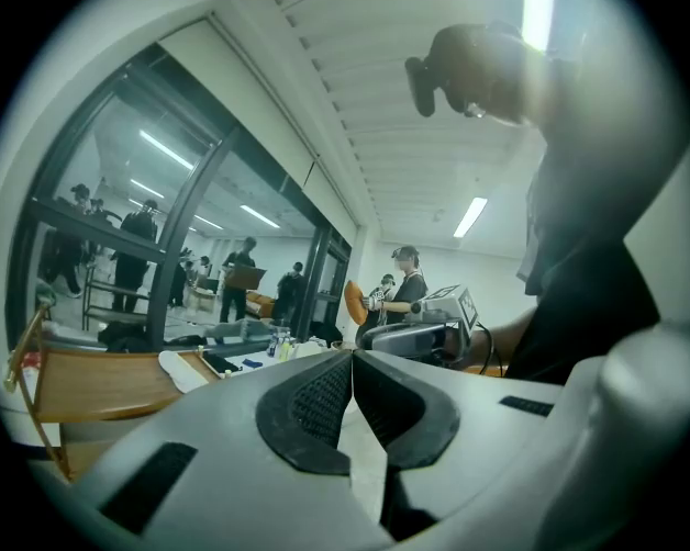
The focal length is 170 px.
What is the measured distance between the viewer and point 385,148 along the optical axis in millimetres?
1743

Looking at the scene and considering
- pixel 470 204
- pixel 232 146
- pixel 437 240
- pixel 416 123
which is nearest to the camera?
pixel 232 146

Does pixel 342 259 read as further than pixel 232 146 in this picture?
Yes

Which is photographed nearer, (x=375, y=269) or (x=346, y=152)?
(x=346, y=152)

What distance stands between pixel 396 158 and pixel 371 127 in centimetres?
53.1

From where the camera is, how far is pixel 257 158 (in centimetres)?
121.6

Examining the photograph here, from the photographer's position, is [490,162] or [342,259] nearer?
[490,162]

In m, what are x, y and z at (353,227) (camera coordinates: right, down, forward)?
(0.157, -0.923, 3.130)

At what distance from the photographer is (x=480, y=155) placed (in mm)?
1331

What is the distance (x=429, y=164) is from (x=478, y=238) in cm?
229.2

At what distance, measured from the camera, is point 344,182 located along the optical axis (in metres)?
2.111

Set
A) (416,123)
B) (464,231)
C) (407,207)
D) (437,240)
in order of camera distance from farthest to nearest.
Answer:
(437,240), (407,207), (464,231), (416,123)

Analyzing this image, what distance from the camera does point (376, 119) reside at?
136.3cm

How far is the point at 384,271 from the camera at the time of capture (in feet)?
12.756

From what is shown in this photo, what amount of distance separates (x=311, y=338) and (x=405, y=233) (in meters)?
3.095

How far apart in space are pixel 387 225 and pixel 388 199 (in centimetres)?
97.2

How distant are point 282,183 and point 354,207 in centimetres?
138.3

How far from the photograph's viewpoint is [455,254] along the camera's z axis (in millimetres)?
3532

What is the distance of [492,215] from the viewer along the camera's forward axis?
7.165 ft

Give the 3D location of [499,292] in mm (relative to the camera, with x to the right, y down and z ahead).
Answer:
(3619, 415, 3047)

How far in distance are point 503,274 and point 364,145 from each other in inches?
164.18

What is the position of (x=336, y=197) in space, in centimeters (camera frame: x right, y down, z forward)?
(-12.7, -117.6, 234.8)

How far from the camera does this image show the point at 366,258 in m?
3.447
